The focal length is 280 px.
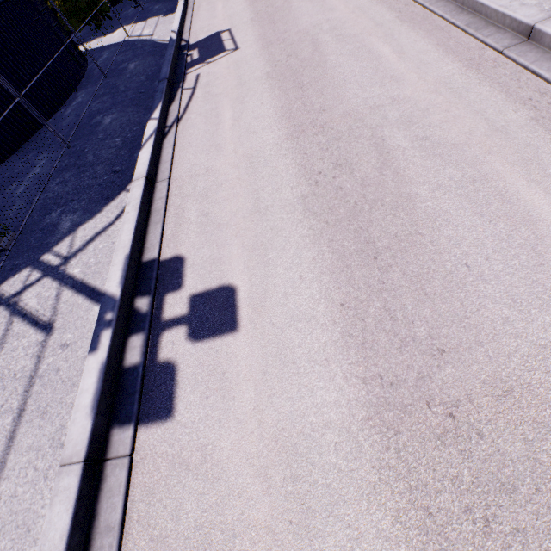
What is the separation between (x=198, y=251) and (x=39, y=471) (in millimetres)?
3571

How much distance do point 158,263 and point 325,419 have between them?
3.51 meters

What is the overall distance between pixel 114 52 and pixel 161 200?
13.4 metres

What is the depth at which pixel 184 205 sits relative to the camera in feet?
17.4

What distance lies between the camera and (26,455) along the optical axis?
3.76 meters

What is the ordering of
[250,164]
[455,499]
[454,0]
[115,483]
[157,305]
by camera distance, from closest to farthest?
1. [455,499]
2. [115,483]
3. [157,305]
4. [250,164]
5. [454,0]

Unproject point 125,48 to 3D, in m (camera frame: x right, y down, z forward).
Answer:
(-7.26, -10.97, 13.32)

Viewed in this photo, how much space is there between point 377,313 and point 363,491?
1648mm

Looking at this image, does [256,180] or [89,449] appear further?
[256,180]

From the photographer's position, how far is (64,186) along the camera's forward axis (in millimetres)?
7254

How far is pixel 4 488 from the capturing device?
3602mm

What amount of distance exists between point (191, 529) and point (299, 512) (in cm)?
106

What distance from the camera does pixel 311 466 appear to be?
2562 millimetres

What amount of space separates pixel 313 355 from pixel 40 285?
562cm

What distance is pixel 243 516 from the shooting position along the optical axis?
2521 millimetres

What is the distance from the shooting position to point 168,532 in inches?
104

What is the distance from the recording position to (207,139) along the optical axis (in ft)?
20.9

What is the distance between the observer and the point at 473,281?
9.77 feet

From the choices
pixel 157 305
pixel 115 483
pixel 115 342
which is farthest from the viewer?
pixel 157 305

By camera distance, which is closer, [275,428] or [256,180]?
[275,428]

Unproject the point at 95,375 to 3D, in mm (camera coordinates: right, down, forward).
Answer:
(-2270, 1269, 3484)

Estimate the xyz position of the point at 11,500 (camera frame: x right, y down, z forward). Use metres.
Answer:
(-3.34, 2.85, 3.49)

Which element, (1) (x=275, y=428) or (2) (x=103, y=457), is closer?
(1) (x=275, y=428)
